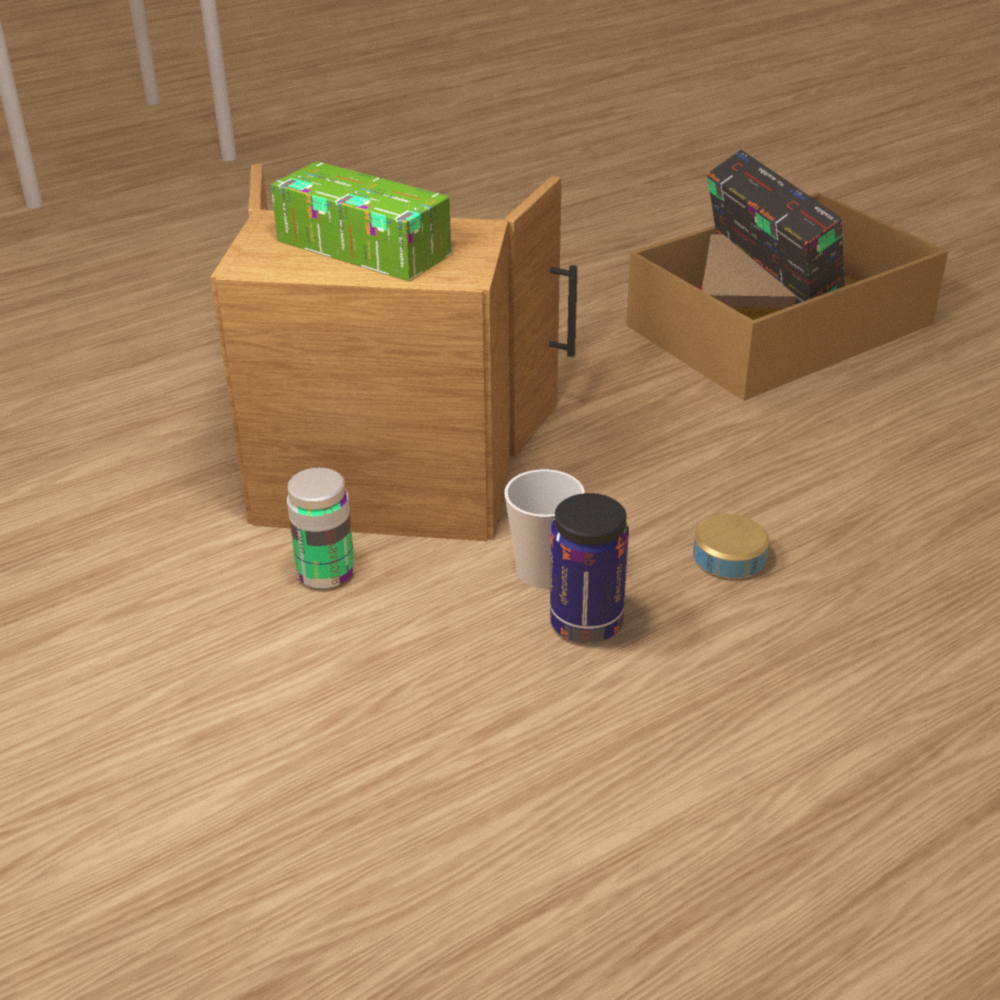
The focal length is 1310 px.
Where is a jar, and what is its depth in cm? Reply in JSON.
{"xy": [588, 567], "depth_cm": 134.5}
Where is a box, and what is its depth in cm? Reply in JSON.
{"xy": [778, 226], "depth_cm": 176.4}
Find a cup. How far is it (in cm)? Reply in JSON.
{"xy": [536, 527], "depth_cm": 142.5}
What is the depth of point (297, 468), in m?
1.529
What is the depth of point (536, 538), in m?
1.437
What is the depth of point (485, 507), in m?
1.530
